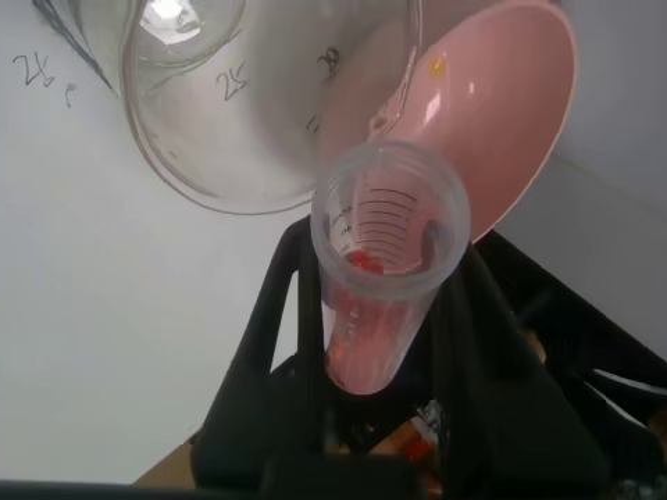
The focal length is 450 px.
distance the spot at <496, 207> to the pink bowl at pixel <492, 113> ... 5.8 cm
measured depth of the pink bowl at pixel <492, 113> ... 27.7 cm
the spot at <275, 60> distance to camera ... 22.0 cm
lens-to-spot at <82, 46> distance ... 17.2 cm
depth at the spot at <28, 414> ... 27.2 cm
larger camera distance the spot at <607, 175> or the spot at <496, 207> ... the spot at <607, 175>
